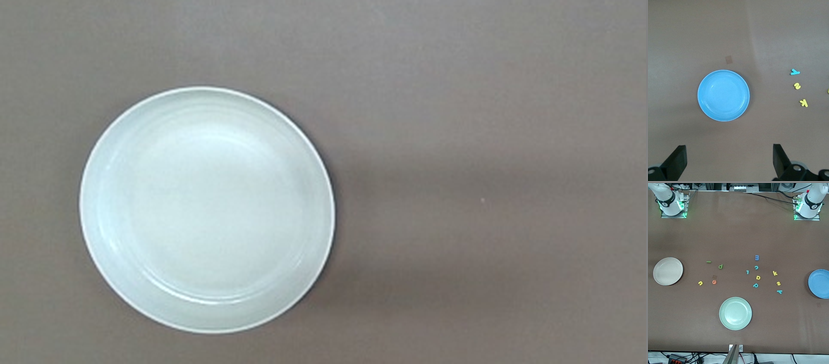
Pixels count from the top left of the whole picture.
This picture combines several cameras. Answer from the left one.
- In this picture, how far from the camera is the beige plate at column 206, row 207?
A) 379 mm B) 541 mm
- B
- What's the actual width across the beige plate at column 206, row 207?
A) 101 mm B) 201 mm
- B
